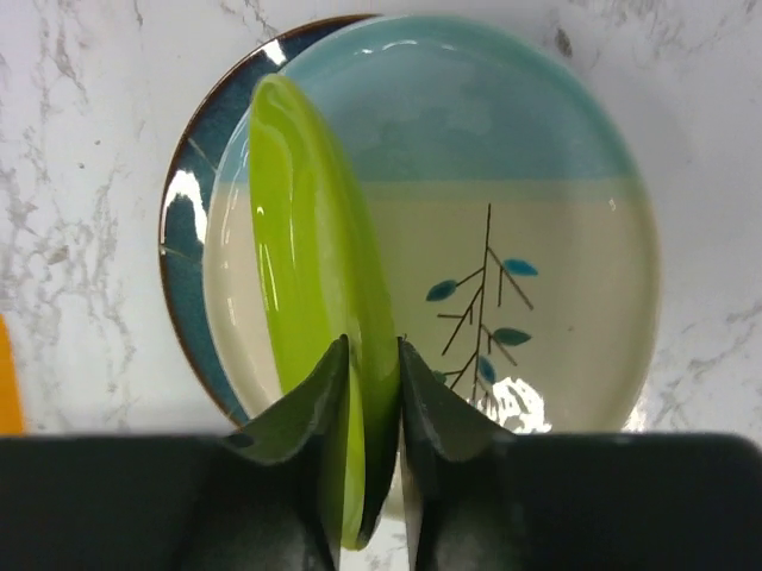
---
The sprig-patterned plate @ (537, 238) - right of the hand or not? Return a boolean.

True

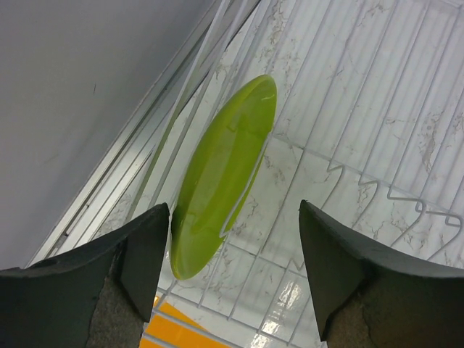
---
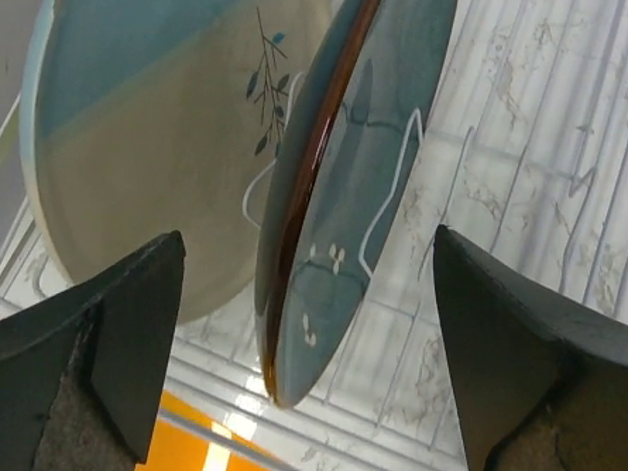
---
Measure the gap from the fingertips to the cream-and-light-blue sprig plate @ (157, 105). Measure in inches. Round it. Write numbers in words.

Four inches.

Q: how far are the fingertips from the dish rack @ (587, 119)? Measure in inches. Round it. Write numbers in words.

Eleven inches.

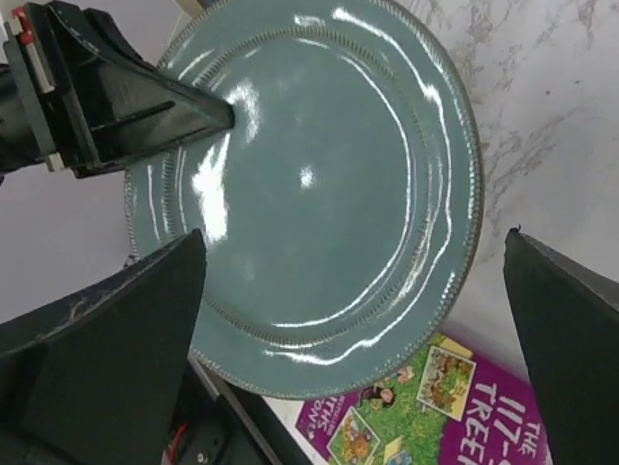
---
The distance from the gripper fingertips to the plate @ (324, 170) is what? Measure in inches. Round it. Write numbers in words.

Five inches.

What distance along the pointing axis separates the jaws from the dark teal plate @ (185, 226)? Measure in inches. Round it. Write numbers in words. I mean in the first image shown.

Four inches.

